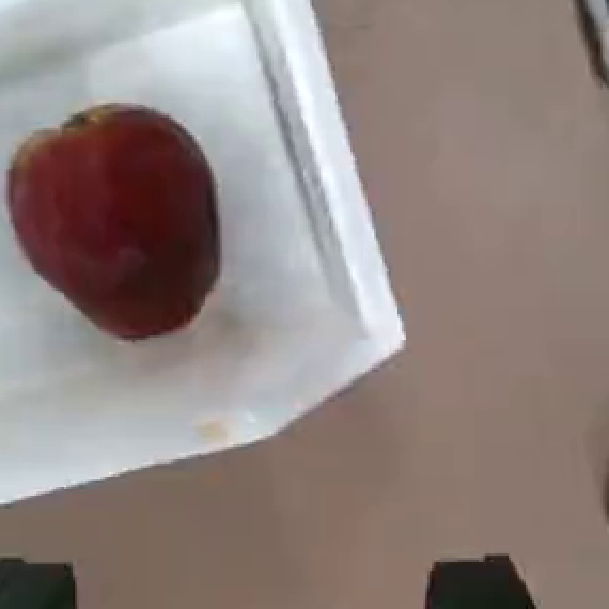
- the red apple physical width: 0.072m
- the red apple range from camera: 0.277m
